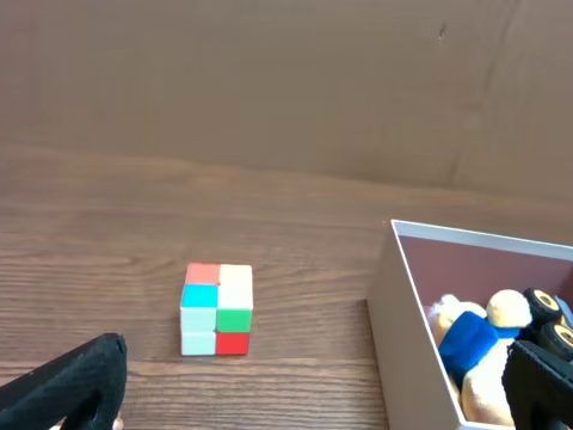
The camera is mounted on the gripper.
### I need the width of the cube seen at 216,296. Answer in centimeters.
4.9 centimeters

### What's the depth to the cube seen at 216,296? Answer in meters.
0.277 meters

